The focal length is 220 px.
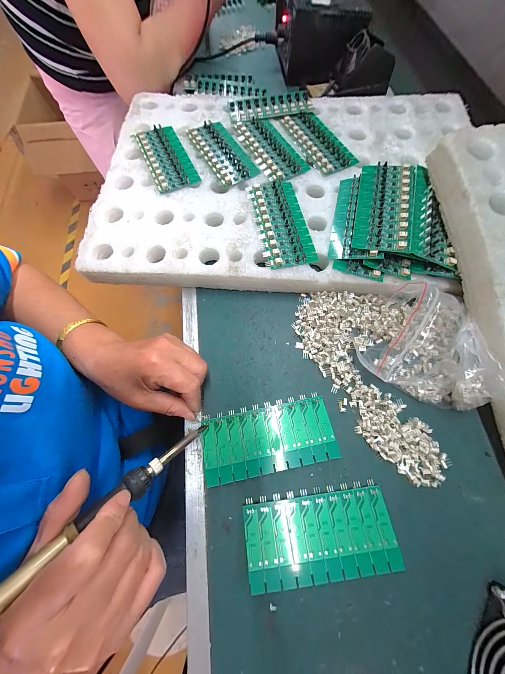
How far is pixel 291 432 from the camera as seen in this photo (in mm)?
236

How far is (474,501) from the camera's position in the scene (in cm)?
22.0

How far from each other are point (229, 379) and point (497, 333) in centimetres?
27.8

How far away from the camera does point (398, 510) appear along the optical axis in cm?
22.0

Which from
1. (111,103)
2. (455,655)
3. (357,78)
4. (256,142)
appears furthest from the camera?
(111,103)

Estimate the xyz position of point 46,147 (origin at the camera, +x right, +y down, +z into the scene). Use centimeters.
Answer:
(-97.5, -89.5, 103.2)

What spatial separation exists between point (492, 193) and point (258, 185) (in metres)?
0.27

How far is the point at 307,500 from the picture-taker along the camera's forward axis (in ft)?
0.72

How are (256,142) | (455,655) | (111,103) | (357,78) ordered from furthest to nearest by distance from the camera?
1. (111,103)
2. (357,78)
3. (256,142)
4. (455,655)

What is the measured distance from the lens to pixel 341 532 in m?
0.21

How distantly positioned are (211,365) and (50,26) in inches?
30.74

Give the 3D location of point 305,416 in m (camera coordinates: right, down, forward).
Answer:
(0.059, 0.088, 0.242)

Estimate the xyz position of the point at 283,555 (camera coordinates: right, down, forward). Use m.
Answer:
(0.028, 0.200, 0.200)

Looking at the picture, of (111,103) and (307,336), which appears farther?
(111,103)

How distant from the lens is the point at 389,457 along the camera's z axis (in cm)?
22.8

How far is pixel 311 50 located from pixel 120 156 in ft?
1.38

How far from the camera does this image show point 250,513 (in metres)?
0.21

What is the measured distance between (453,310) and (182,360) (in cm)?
31.3

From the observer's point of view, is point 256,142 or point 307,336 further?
point 256,142

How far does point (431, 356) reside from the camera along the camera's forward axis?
262 mm

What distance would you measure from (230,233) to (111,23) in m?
0.54

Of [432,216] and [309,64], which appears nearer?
[432,216]

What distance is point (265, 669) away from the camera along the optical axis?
0.606 feet
